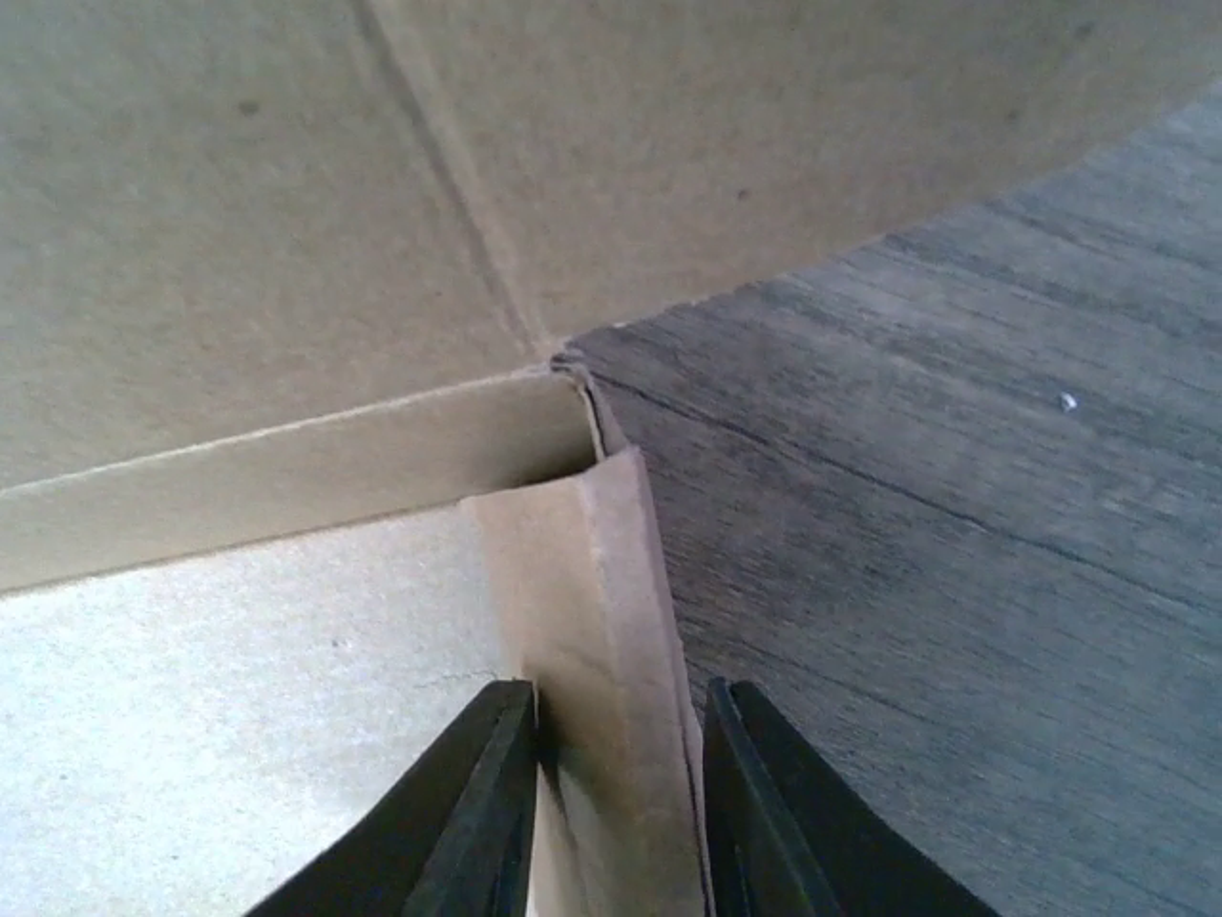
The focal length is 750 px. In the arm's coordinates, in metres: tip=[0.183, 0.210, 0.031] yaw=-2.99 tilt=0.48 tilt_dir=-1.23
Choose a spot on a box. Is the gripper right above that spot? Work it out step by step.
Box: at (312, 495)
Going straight down, the gripper lands at: (619, 727)
Gap right in the picture: about -0.048 m
Gap up in the picture: about 0.030 m
Picture right, in the arm's axes = (cos(yaw), sin(yaw)) = (cos(-2.99), sin(-2.99)) = (-0.989, -0.151)
Picture up, in the arm's axes = (-sin(yaw), cos(yaw)) = (0.151, -0.989)
Move = gap right * picture right + gap up * picture up = -0.048 * (-0.989, -0.151) + 0.030 * (0.151, -0.989) = (0.052, -0.022) m
Goal = tip + move = (0.183, 0.210) + (0.052, -0.022) = (0.235, 0.188) m
Length of the move = sqrt(0.052^2 + (-0.022)^2) = 0.056 m
Lined up (within 0.02 m)? 0.056 >= 0.02, so no
